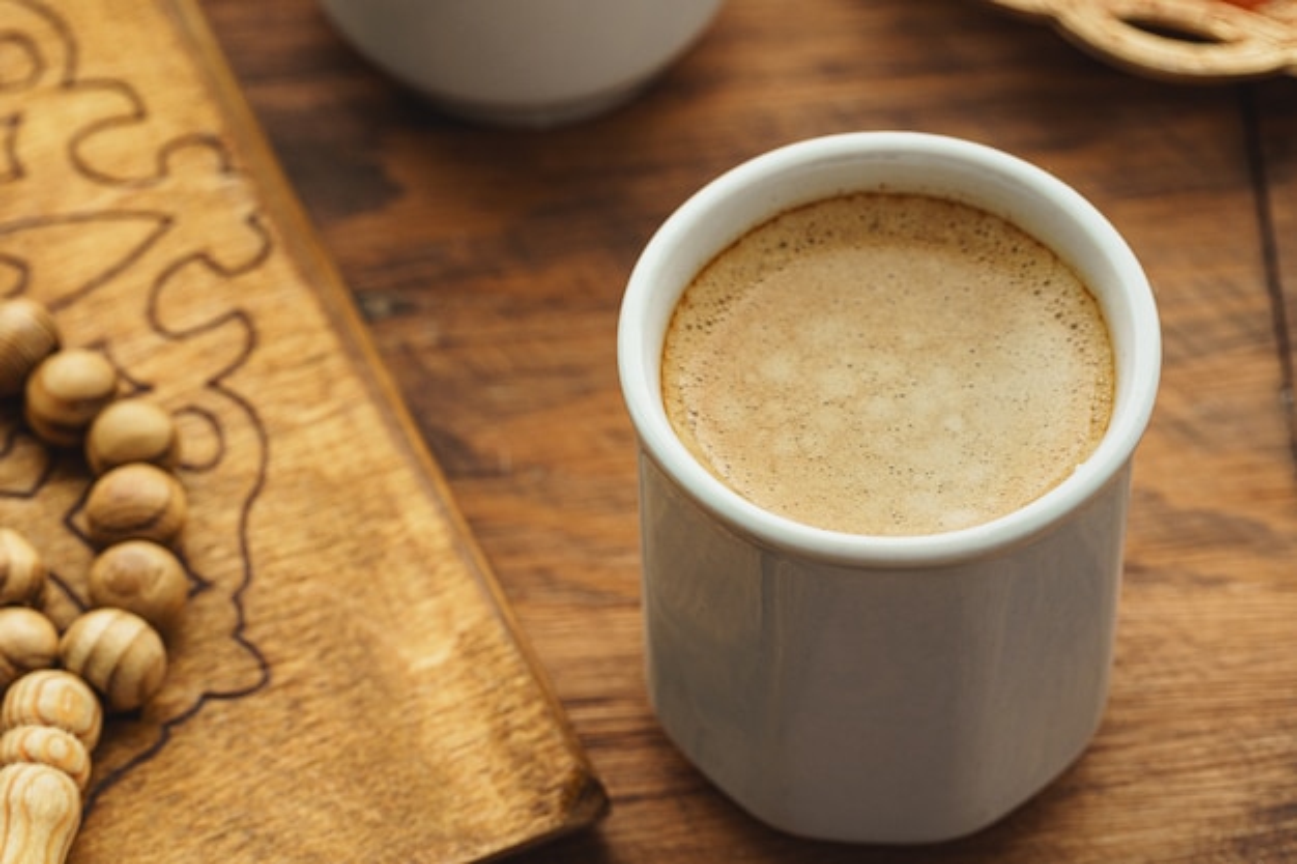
Query: Teleop here, how wide is the white cup rim located at (912, 160) so I can set the jaws? (in centimeters)
Result: 7.5 cm
Query: I'm wondering whether the wooden bead located at (114, 655) is less wide than 4 cm.
Result: yes
Query: how long is the white ceramic mug located at (854, 612) actually, not in the image
(in centimeters)
Result: 9.9 cm
Query: How wide is the white ceramic mug located at (854, 612) where the fingers would close on it? (in centimeters)
Result: 6.7 cm
